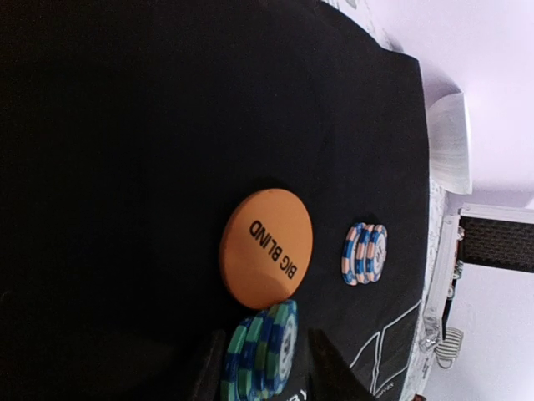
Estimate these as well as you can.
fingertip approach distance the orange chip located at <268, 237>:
2.8 cm
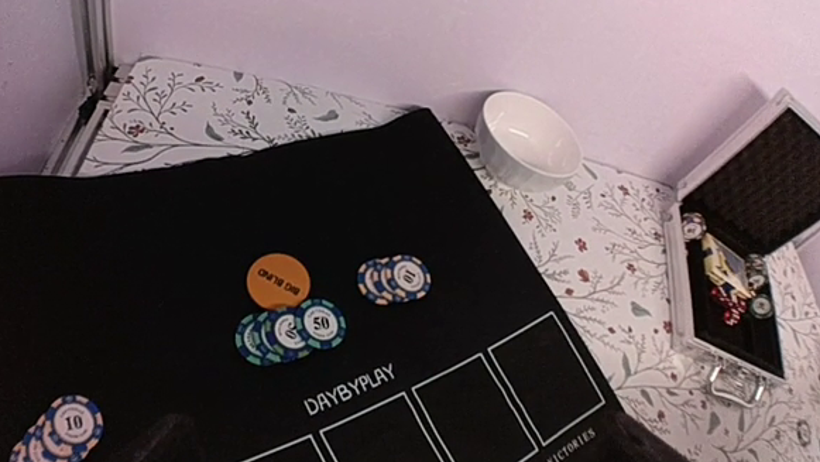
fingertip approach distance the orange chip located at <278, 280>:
23.5 cm
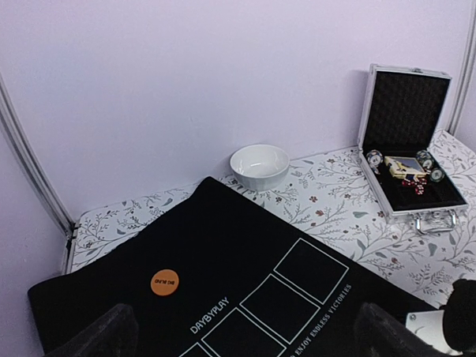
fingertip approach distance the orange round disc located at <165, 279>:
23.9 cm
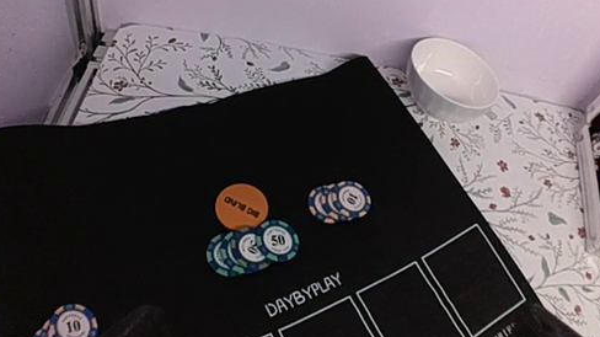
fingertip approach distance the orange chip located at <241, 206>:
24.0 cm
